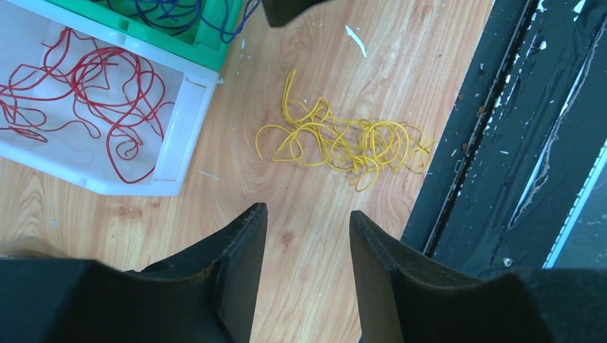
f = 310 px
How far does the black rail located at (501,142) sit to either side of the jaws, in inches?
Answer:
7.5 inches to the right.
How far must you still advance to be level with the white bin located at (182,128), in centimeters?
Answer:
~11.8 centimeters.
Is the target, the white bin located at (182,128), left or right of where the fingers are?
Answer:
Left.
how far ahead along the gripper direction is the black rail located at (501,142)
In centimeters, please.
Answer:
~14.5 centimeters.
